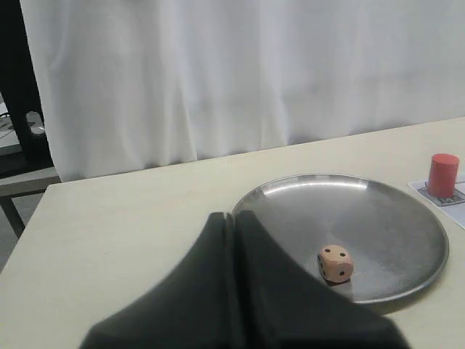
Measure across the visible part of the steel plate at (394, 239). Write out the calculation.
Physical size ~ 24.8 cm
Endpoints: (277, 179), (431, 282)
Apparent size = sqrt((431 - 277)**2 + (282 - 179)**2) = 185 px
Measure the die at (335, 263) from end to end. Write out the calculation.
Physical size ~ 3.6 cm
Endpoints: (319, 268), (352, 259)
Apparent size = sqrt((352 - 319)**2 + (268 - 259)**2) = 34 px
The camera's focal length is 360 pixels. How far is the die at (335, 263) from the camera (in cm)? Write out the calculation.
Distance = focal length * physical size / apparent size = 360 * 3.6 / 34 = 38.1 cm
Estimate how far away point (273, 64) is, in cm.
65.0
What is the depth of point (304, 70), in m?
0.673
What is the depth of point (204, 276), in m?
0.076
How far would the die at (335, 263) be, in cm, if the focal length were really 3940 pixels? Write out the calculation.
Distance = focal length * physical size / apparent size = 3940 * 3.6 / 34 = 417.2 cm
